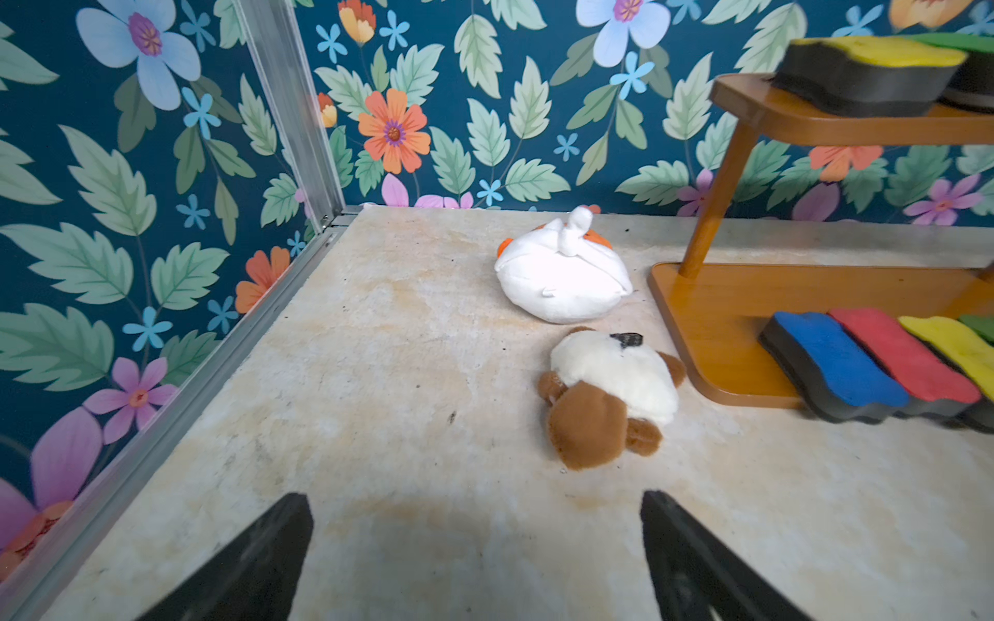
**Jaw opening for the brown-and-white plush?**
The true width of the brown-and-white plush is 6.9 cm.

